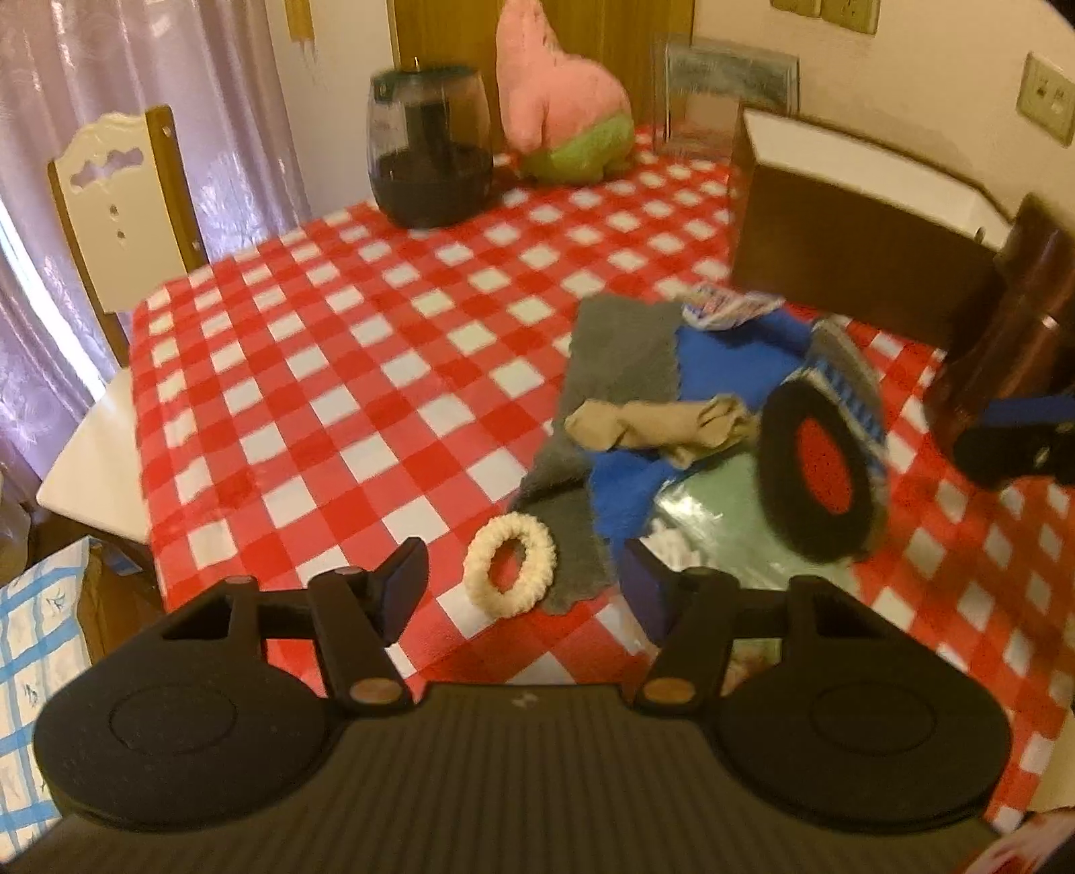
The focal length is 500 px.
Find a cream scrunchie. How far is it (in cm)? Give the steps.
Pixel: (535, 575)
Opposite edges: (484, 612), (535, 518)
Span in pixels = sqrt((535 - 484)**2 + (612 - 518)**2) = 107 px
Real span ~ 5.1 cm
Distance from the camera = focal length * real span / span in pixels = 500 * 5.1 / 107 = 23.8 cm
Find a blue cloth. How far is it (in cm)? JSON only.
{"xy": [748, 359], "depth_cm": 32.3}
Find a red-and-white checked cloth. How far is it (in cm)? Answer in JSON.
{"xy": [349, 386], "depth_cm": 32.6}
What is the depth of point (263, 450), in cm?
29.0
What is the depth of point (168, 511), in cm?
25.6
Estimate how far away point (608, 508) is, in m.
0.230
